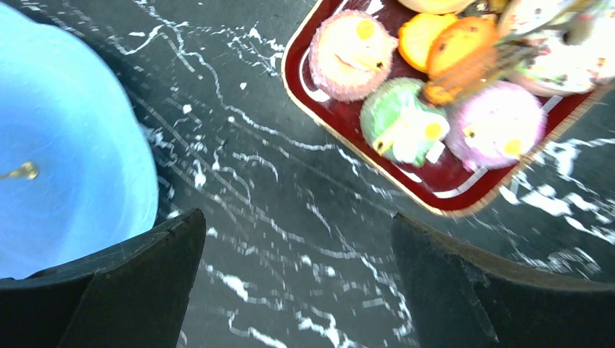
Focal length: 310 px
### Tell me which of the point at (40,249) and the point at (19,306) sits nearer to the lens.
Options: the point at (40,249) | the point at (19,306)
the point at (19,306)

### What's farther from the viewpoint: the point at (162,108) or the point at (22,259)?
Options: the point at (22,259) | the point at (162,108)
the point at (22,259)

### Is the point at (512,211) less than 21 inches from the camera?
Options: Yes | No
Yes

